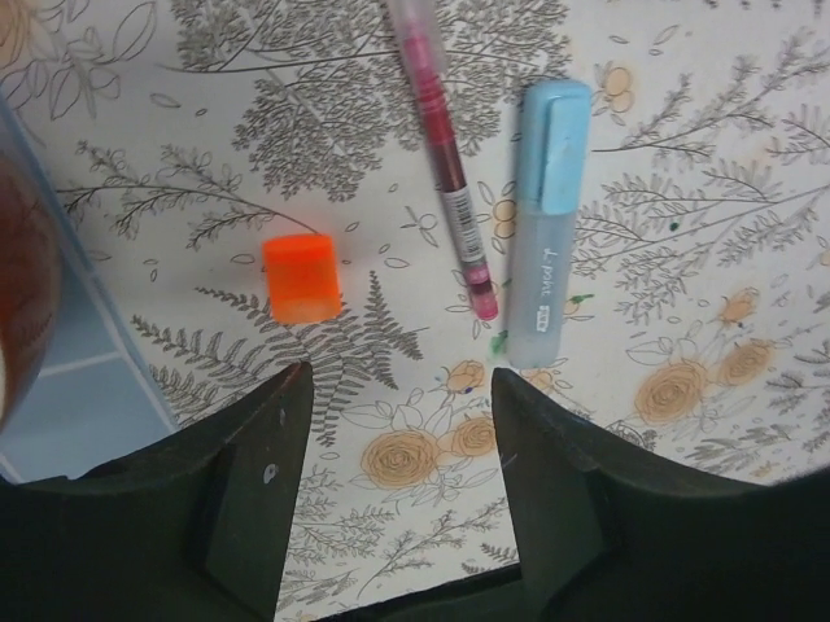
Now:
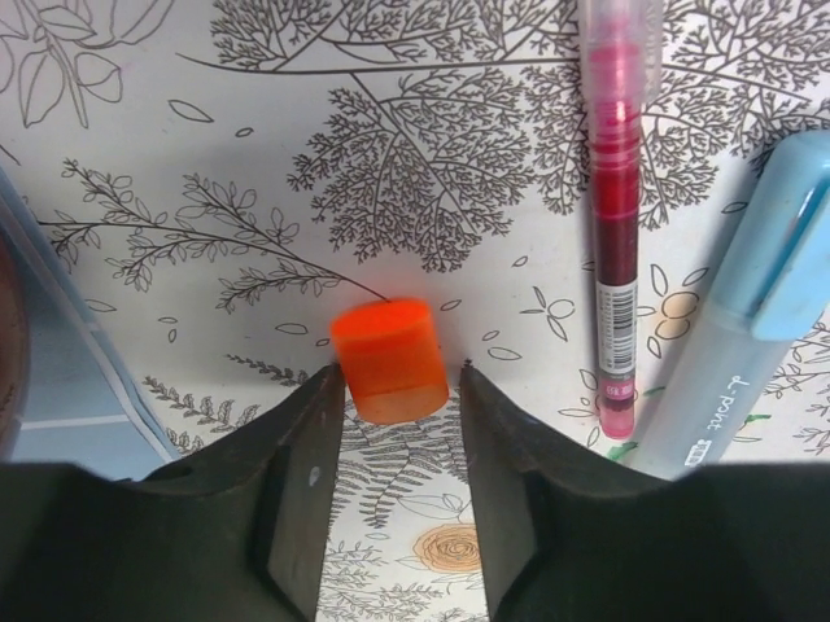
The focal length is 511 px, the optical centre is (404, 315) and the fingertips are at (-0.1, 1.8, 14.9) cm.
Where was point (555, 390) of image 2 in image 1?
[438, 290]
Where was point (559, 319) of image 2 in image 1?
[428, 230]
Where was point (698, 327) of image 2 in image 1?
[519, 223]
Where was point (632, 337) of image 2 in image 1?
[475, 231]
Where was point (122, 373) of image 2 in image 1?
[114, 314]
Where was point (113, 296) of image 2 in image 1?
[109, 246]
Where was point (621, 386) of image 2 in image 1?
[478, 271]
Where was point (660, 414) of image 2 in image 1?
[514, 298]
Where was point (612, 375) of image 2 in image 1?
[470, 263]
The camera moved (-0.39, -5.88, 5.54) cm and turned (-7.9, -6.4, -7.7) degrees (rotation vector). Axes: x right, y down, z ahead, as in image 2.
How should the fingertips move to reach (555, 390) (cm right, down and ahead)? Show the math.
Same point in image 1: (438, 290)
Lens distortion: small
Corrected for the turn = (438, 290) rotated by (7.9, 6.4, 7.7) degrees = (505, 227)
Parallax in y = 227 - 390 = -163 px
Pixels from centre = 227 - 315 = -88 px
Depth = (focal length * move down - pixels from centre * move ahead) / parallax = (511 * (-5.88) - (-88) * 5.54) / (-163) = (-3004.68 - (-487.52)) / (-163) = -2517.16 / (-163) = 15.4 cm
Right of the camera = (x - centre x) * depth / focal length = (555 - 404) * 15.4 / 511 = 4.6 cm
Down from the camera = (y - centre y) * depth / focal length = (390 - 315) * 15.4 / 511 = 2.3 cm
Offset = (right, down, depth) - fingertips = (4.6, 2.3, 15.4) - (-0.1, 1.8, 14.9) = (4.7, 0.5, 0.5) cm
Between the fingers? maybe
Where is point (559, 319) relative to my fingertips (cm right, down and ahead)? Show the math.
Same point in image 1: (428, 230)
Lens distortion: small
Corrected for the turn = (428, 230) rotated by (7.9, 6.4, 7.7) degrees = (504, 162)
Parallax in y = 162 - 319 = -157 px
Pixels from centre = 162 - 315 = -153 px
Depth = (focal length * move down - pixels from centre * move ahead) / parallax = (511 * (-5.88) - (-153) * 5.54) / (-157) = (-3004.68 - (-847.62)) / (-157) = -2157.06 / (-157) = 13.7 cm
Right of the camera = (x - centre x) * depth / focal length = (559 - 404) * 13.7 / 511 = 4.2 cm
Down from the camera = (y - centre y) * depth / focal length = (319 - 315) * 13.7 / 511 = 0.1 cm
Offset = (right, down, depth) - fingertips = (4.2, 0.1, 13.7) - (-0.1, 1.8, 14.9) = (4.3, -1.7, -1.2) cm
Between the fingers? no
